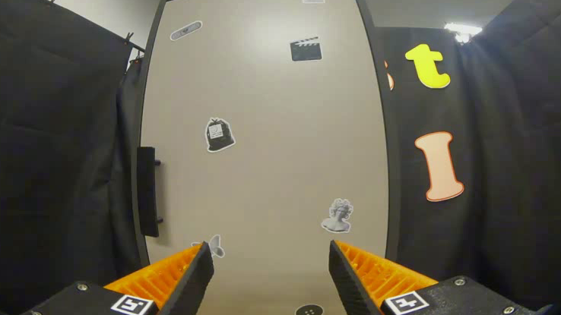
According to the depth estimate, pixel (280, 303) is 30.6 cm from the camera.
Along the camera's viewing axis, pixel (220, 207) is 31.9 cm out.
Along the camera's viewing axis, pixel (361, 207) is 30.0 cm out.
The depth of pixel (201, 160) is 32.5 cm.
